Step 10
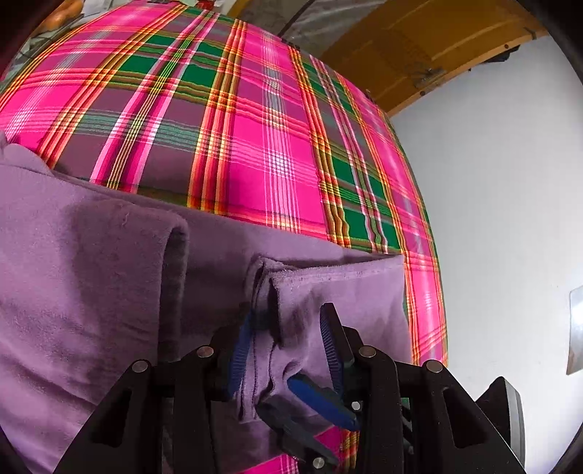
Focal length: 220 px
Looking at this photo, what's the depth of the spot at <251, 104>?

Around 20.2cm.

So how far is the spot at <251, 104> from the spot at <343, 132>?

Around 15.5cm.

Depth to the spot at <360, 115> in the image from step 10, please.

Around 37.8cm.

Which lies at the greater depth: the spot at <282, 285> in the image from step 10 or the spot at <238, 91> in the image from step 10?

The spot at <238, 91> in the image from step 10.

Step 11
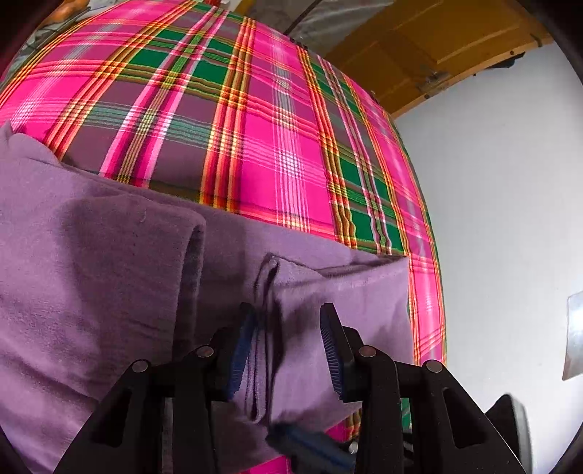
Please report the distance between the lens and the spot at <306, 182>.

Around 20.5cm.

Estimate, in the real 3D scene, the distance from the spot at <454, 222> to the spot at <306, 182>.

Around 95.9cm.

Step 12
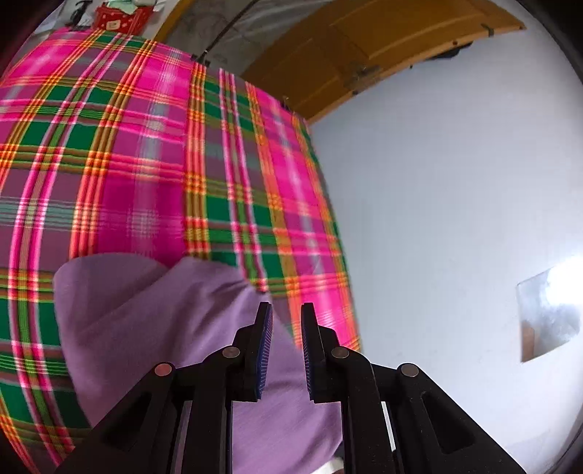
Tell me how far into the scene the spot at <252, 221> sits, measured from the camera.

Around 30.4cm.

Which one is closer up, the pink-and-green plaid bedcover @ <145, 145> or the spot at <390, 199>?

The pink-and-green plaid bedcover @ <145, 145>.

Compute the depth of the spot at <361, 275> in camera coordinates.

Around 104.9cm.

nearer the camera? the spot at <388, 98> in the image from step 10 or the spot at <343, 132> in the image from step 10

The spot at <343, 132> in the image from step 10.

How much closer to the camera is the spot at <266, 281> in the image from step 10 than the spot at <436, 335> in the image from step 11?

18.6cm.

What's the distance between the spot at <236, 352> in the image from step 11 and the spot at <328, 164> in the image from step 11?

Around 21.7cm.

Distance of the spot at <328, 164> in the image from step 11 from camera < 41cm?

Yep.

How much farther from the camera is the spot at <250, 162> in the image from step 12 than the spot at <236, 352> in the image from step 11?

26.1cm.

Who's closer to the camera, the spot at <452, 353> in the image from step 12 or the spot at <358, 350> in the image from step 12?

The spot at <358, 350> in the image from step 12.

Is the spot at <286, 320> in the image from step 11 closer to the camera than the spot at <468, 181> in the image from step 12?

Yep.

